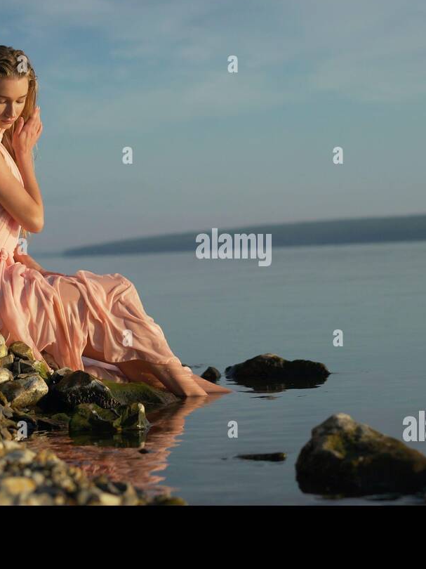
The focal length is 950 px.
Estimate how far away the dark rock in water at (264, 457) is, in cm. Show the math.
Edge pixels: (235, 457), (287, 457)
Physical span: about 30.4 cm
Span in the image = 287 - 235 = 52 px
Depth = focal length * physical span / span in the image = 950 * 30.4 / 52 = 555.4 cm
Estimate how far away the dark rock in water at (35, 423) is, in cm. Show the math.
Edge pixels: (11, 419), (65, 428)
Physical span: about 37.9 cm
Span in the image = sqrt((65 - 11)^2 + (428 - 419)^2) = 55 px
Depth = focal length * physical span / span in the image = 950 * 37.9 / 55 = 654.6 cm
